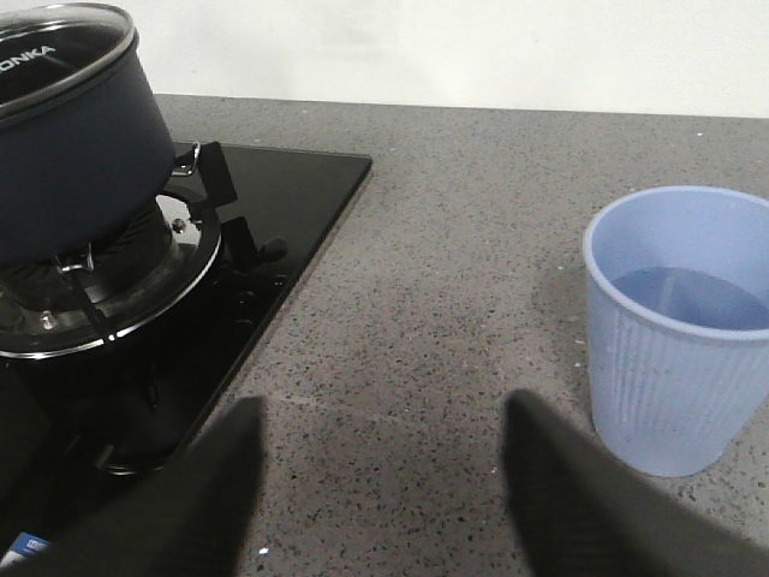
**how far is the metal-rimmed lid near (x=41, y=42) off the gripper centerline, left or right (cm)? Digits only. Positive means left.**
19.5

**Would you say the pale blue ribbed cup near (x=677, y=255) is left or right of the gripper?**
right

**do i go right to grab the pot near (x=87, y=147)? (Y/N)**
N

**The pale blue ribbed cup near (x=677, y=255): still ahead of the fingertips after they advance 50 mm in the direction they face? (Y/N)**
Y

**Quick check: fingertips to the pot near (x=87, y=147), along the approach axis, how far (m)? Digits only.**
0.214

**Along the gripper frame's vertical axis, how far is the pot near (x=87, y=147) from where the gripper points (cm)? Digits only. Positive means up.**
2.5

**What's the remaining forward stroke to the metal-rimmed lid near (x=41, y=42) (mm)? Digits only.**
268

